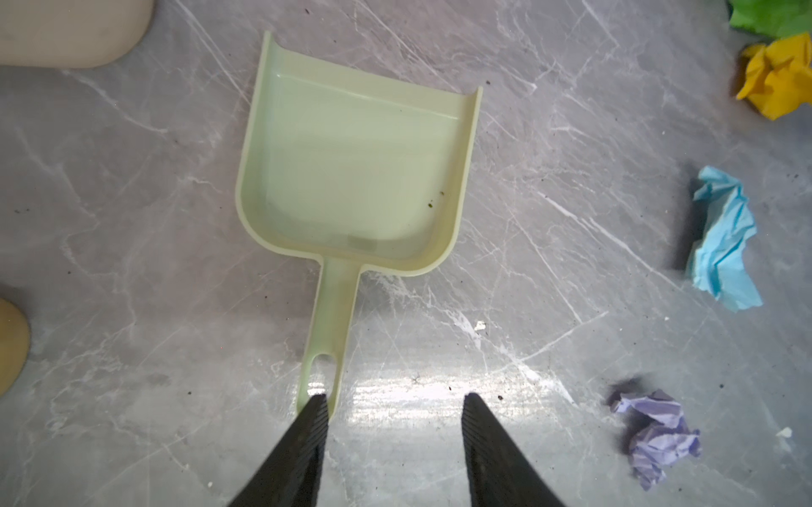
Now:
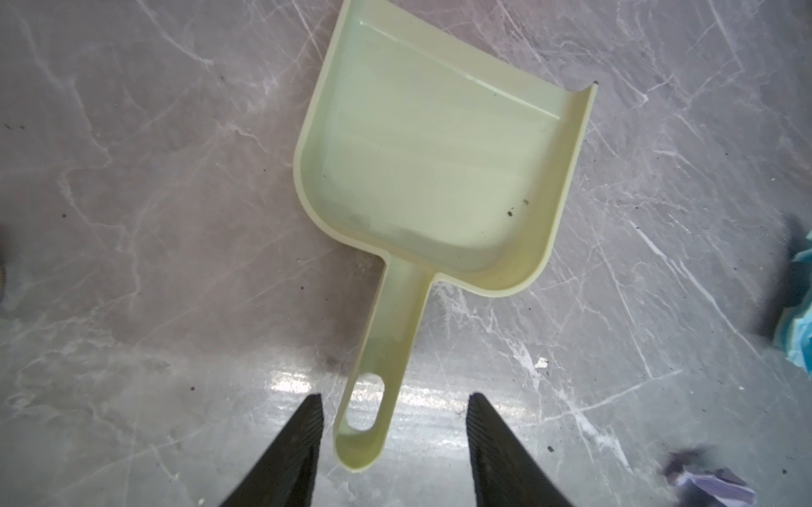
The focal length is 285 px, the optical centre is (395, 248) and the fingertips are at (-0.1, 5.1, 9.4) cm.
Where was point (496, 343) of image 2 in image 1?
[437, 315]
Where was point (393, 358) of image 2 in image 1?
[337, 341]
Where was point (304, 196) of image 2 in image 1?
[247, 223]
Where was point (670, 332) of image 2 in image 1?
[591, 280]
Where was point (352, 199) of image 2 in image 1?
[295, 217]
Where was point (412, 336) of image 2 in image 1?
[350, 319]
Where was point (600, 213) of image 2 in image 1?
[510, 190]
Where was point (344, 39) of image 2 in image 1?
[265, 91]
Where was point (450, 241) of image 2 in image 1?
[382, 237]
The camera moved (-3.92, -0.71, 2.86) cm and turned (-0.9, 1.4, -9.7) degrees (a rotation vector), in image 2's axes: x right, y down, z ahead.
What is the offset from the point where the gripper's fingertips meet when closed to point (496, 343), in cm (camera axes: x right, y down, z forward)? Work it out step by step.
Same point in image 1: (437, 315)
Lens distortion: small
Corrected for the turn = (437, 315) rotated by (0.9, -1.4, 9.7) degrees = (418, 316)
Disparity in x = 418 - 496 = -78 px
Pixels from centre = 418 - 395 = 23 px
Depth = (focal length · move right - pixels from centre · move ahead) / disparity = (285 · (-3.92) - 23 · 2.86) / (-78) = (-1117.2 - 65.78) / (-78) = -1182.98 / (-78) = 15.2 cm
Right of the camera ≈ 5.4 cm
Down from the camera ≈ 4.8 cm
From the fingertips = (right, down, depth) - fingertips = (5.4, 4.8, 15.2) - (-0.1, 5.1, 9.4) = (5.5, -0.3, 5.8) cm
Between the fingers? no
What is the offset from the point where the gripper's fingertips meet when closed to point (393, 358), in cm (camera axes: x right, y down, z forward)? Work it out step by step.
Same point in image 1: (337, 341)
Lens distortion: small
Corrected for the turn = (337, 341) rotated by (0.9, -1.4, 9.7) degrees = (316, 325)
Disparity in x = 316 - 393 = -77 px
Pixels from centre = 316 - 395 = -79 px
Depth = (focal length · move right - pixels from centre · move ahead) / disparity = (285 · (-3.92) - (-79) · 2.86) / (-77) = (-1117.2 - (-225.94)) / (-77) = -891.26 / (-77) = 11.6 cm
Right of the camera ≈ -0.1 cm
Down from the camera ≈ 4.2 cm
From the fingertips = (right, down, depth) - fingertips = (-0.1, 4.2, 11.6) - (-0.1, 5.1, 9.4) = (0.0, -0.9, 2.2) cm
Between the fingers? no
